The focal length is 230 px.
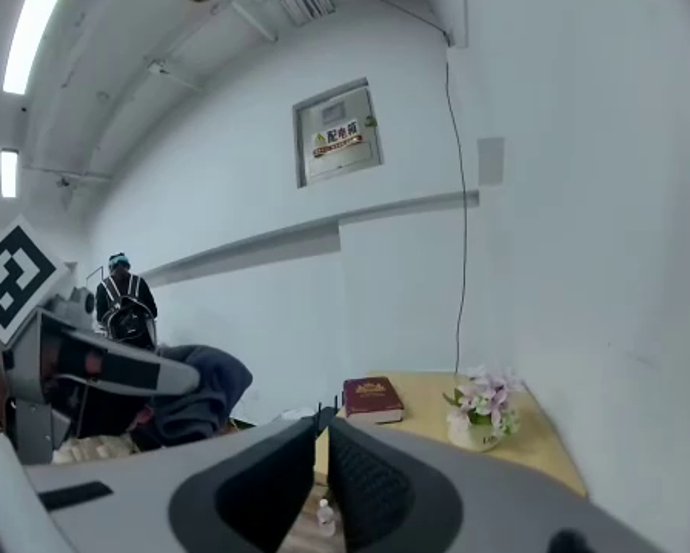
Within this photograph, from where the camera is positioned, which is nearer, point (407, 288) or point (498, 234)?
point (498, 234)

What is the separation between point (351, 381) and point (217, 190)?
4.879 ft

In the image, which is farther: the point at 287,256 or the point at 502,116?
the point at 287,256

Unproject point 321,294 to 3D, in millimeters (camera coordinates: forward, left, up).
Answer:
(1313, 135, -104)

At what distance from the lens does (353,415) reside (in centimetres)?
56.9

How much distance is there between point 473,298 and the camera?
95.9 cm

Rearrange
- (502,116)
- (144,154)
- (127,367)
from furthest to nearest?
(144,154), (502,116), (127,367)

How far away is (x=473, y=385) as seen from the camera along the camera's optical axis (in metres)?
0.459

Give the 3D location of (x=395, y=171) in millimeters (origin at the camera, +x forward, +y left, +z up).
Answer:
(1023, -229, 475)

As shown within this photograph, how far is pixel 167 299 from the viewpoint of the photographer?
1896 mm

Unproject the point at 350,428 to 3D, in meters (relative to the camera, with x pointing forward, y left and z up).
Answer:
(0.087, -0.003, -0.065)

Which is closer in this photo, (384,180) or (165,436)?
(165,436)

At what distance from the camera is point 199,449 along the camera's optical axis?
0.193 ft

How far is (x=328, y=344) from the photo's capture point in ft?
4.271

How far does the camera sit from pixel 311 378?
1.346m

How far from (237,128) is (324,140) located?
702 millimetres

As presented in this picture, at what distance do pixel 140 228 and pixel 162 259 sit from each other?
628 millimetres

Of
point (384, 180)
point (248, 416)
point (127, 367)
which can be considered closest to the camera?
point (127, 367)

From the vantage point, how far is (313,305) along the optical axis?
1.332 metres

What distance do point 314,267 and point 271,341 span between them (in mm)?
585

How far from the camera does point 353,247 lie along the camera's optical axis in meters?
1.149

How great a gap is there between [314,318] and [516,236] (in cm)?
106.8

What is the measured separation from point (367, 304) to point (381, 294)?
82 millimetres
